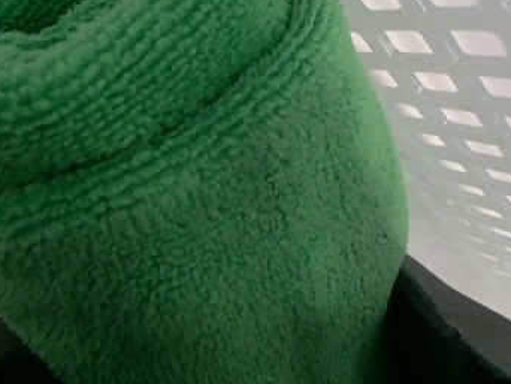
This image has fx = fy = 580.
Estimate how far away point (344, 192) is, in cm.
7.9
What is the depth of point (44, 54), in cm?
5.6
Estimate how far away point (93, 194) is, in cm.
5.9
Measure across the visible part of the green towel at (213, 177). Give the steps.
Physical size: about 5.5 cm
Edges: (31, 349), (353, 47)
Size in pixels = sqrt((353 - 31)^2 + (349 - 47)^2) = 441 px
